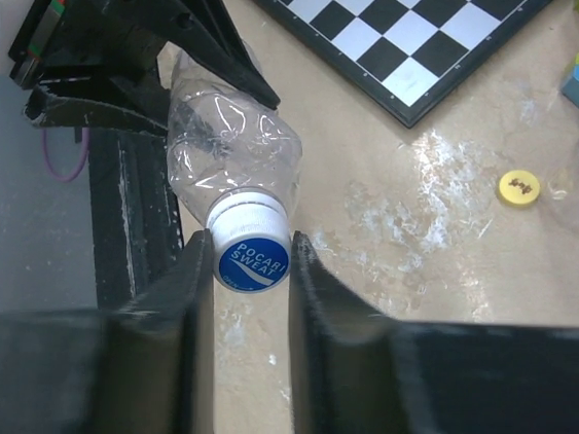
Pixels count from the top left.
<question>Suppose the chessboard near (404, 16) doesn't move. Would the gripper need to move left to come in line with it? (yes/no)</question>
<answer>No</answer>
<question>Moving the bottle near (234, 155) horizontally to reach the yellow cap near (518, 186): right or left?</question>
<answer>right</answer>
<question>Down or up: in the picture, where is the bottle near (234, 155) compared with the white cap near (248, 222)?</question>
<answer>up</answer>
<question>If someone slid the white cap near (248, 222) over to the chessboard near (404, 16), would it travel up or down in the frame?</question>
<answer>up</answer>
